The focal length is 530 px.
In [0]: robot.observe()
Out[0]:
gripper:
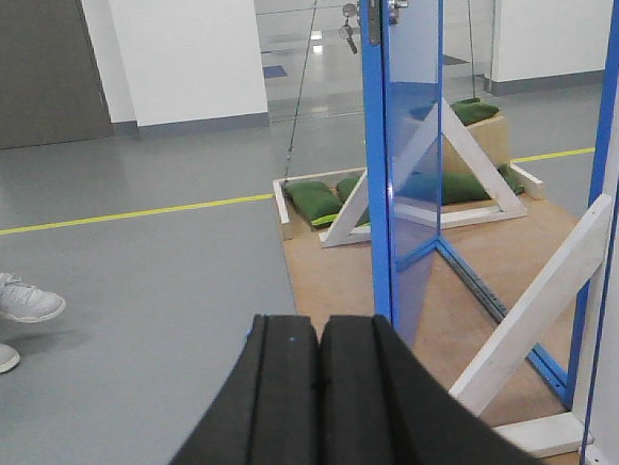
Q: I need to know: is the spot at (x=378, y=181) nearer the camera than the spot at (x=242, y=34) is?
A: Yep
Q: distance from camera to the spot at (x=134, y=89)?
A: It's roughly 3.93 meters from the lens.
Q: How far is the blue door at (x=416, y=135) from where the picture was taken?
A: Approximately 1.31 meters.
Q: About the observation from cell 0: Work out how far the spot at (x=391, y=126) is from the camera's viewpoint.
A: The spot at (x=391, y=126) sits about 0.99 meters away.
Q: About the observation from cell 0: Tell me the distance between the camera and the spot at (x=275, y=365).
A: Roughly 0.10 meters.
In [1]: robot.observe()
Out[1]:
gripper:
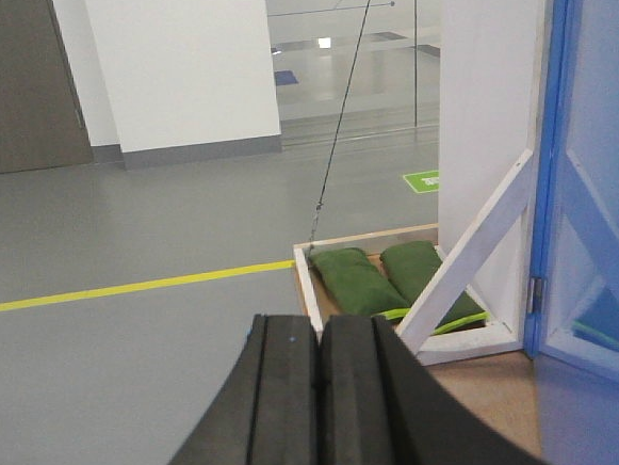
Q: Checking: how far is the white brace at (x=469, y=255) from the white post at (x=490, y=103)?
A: About 0.41 meters, straight-line.
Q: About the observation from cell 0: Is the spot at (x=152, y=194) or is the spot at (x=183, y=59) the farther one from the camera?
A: Probably the spot at (x=183, y=59).
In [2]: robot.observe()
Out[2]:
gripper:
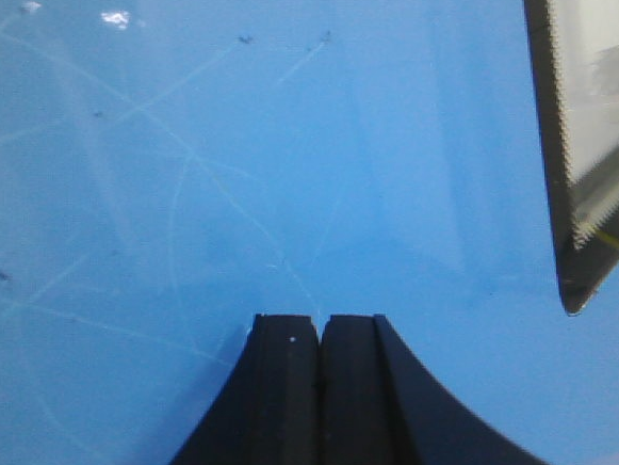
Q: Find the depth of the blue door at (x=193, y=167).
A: I'd say 0.11 meters.
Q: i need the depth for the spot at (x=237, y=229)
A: Roughly 0.12 meters from the viewpoint.
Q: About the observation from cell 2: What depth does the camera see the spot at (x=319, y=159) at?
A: Estimated at 0.13 meters.
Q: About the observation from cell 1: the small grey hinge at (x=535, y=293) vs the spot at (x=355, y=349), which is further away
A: The small grey hinge at (x=535, y=293), it's more distant.
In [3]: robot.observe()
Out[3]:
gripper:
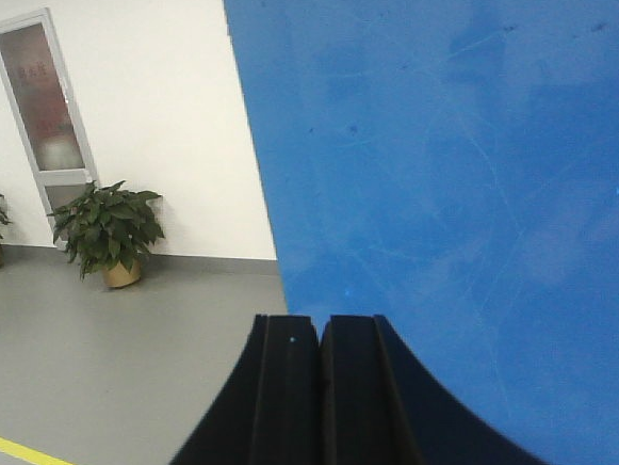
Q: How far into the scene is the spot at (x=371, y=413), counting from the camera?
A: About 0.09 meters.
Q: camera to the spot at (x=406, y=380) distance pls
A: Somewhere near 0.09 meters.
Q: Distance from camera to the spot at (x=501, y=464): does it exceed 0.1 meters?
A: Nope
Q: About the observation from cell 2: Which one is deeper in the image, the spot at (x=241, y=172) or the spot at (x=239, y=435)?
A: The spot at (x=241, y=172), by depth.
